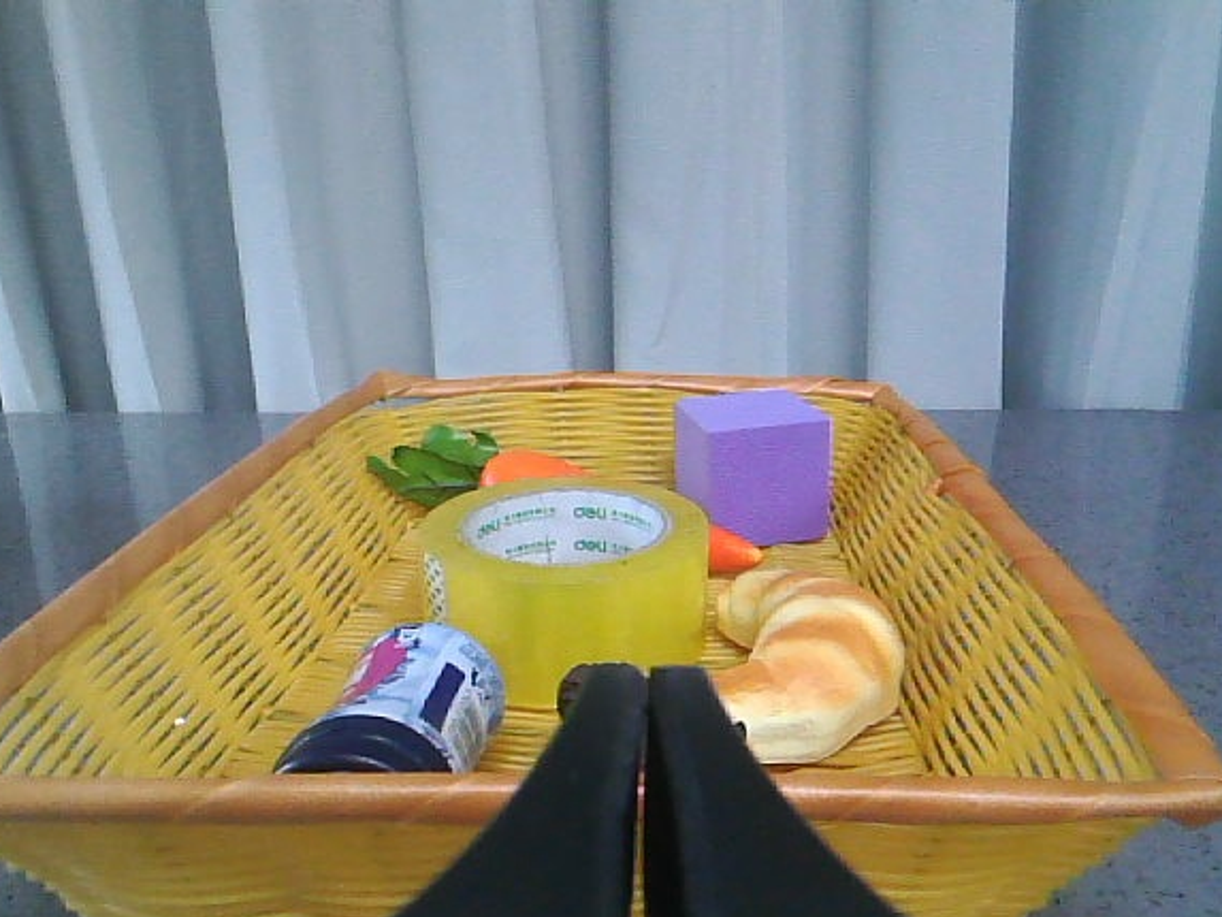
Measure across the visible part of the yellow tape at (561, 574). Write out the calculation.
Actual size: about 9.7 cm
Opposite edges: (429, 593), (702, 593)
Size in the image = 702 - 429 = 273 px
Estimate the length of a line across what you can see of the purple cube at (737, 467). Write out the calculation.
Actual size: about 7.3 cm
Opposite edges: (677, 467), (830, 467)
Size in the image = 830 - 677 = 153 px
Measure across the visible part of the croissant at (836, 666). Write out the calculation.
Actual size: about 5.6 cm
Opposite edges: (734, 666), (903, 666)
Size in the image = 903 - 734 = 169 px
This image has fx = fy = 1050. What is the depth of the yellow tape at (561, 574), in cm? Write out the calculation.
Distance from the camera = focal length * actual size / size in the image = 1050 * 9.7 / 273 = 37.3 cm
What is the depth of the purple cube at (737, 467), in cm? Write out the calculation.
Distance from the camera = focal length * actual size / size in the image = 1050 * 7.3 / 153 = 50.1 cm
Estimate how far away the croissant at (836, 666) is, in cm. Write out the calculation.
Distance from the camera = focal length * actual size / size in the image = 1050 * 5.6 / 169 = 34.8 cm
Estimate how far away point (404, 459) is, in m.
0.499
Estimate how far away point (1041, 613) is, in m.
0.304
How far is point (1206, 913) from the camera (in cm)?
27.6
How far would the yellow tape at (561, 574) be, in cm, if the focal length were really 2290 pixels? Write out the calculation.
Distance from the camera = focal length * actual size / size in the image = 2290 * 9.7 / 273 = 81.4 cm
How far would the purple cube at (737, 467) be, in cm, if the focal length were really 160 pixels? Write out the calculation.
Distance from the camera = focal length * actual size / size in the image = 160 * 7.3 / 153 = 7.6 cm
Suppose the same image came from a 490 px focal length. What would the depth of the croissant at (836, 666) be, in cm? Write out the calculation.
Distance from the camera = focal length * actual size / size in the image = 490 * 5.6 / 169 = 16.2 cm
